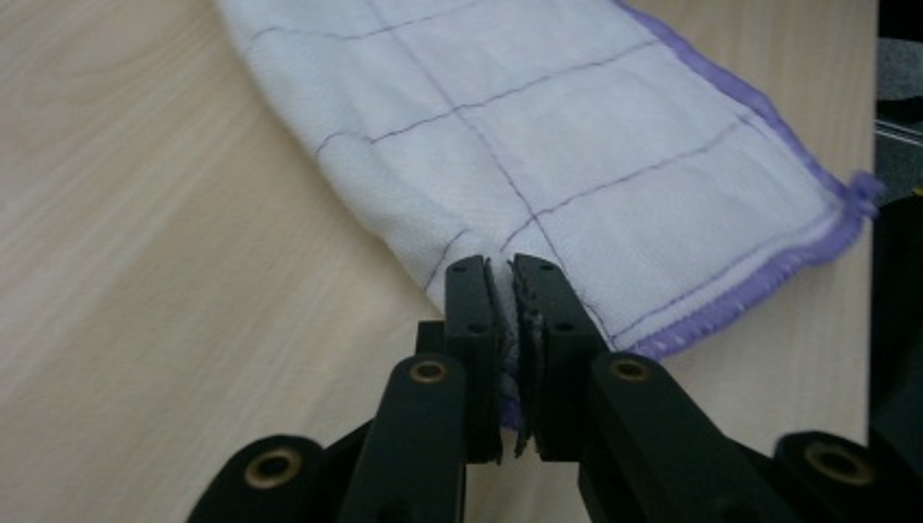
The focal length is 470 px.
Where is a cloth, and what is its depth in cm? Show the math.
Pixel: (514, 125)
Endpoints: (262, 88), (856, 235)
Apparent span = sqrt((856 - 262)^2 + (235 - 88)^2) = 612 px
Actual span: about 16.4 cm
Distance = focal length * actual span / apparent span = 470 * 16.4 / 612 = 12.6 cm
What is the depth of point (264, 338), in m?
0.117
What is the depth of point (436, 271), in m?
0.102
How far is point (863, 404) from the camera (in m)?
0.119
